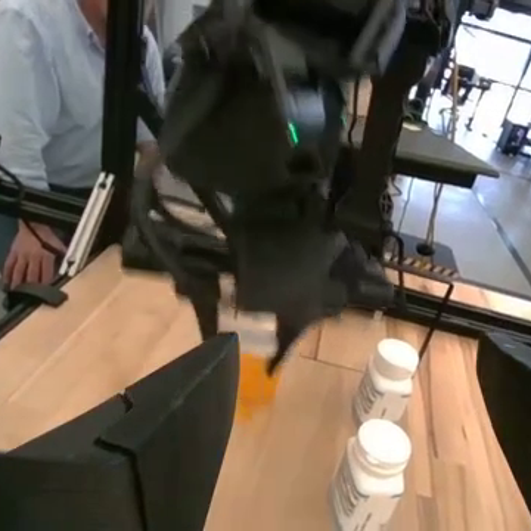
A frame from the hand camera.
- Which of the white cap at pixel [397, 354] or the whitish medicine bottle at pixel [368, 488] leaves more empty space between itself and the bottom of the image?
= the white cap
- Does hugging the right side of the frame give less or more clearance from the white cap at pixel [397, 354] than hugging the left side?
= less
- Which half of a mirrored copy of this photo contains the whitish medicine bottle at pixel [368, 488], left or right?
= left
- Suppose another picture is butted against this photo's right edge. Is the white cap at pixel [397, 354] nearer that shared border than the opposite edge?
= yes
